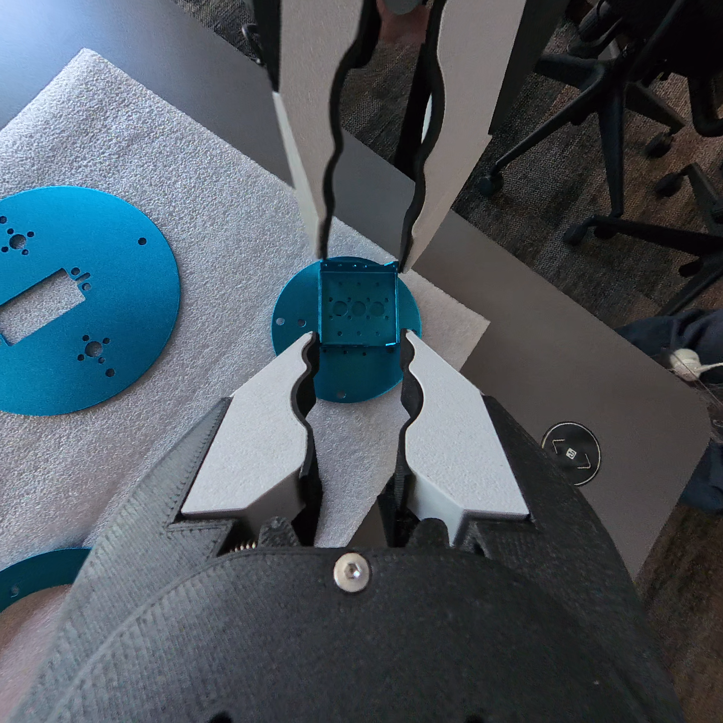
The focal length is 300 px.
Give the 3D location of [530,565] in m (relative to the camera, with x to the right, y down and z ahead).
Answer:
(0.030, 0.037, 0.054)

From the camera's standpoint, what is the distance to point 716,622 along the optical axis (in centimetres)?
87.9

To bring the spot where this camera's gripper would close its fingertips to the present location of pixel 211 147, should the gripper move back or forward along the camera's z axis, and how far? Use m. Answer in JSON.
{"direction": "forward", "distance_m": 0.020}

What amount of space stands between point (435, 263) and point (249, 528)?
0.523 ft

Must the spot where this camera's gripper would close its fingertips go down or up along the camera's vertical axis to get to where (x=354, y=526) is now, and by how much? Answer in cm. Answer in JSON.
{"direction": "down", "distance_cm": 9.7}

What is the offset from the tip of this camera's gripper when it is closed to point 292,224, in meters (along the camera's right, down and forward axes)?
(-0.038, -0.062, 0.017)

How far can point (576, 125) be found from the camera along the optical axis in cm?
93.8

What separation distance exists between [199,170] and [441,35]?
0.14 m

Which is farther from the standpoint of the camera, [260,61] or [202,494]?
[260,61]

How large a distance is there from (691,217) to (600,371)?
1366 millimetres

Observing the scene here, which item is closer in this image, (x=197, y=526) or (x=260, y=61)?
(x=197, y=526)

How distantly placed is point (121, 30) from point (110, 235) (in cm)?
13.2

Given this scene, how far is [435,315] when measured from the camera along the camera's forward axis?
0.553 feet

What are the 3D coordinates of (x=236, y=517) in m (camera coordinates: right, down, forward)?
(-0.026, 0.032, 0.063)

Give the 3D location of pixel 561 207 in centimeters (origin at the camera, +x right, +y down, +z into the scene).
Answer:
(64.7, -49.8, 98.2)

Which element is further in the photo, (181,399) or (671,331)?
(671,331)

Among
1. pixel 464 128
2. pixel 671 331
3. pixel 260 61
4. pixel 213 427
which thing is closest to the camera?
pixel 213 427

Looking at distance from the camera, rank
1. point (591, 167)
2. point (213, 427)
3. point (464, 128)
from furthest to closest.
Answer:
point (591, 167)
point (464, 128)
point (213, 427)

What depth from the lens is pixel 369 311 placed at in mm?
157

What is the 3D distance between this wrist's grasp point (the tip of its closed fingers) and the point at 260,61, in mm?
1245

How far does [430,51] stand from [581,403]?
0.18 metres

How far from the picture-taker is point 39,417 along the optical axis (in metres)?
0.15

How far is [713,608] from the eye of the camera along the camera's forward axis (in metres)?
0.88

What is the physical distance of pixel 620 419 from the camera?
0.17 meters

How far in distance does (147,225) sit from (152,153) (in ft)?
0.14

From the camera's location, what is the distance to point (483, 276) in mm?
177

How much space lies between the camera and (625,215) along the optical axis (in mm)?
1000
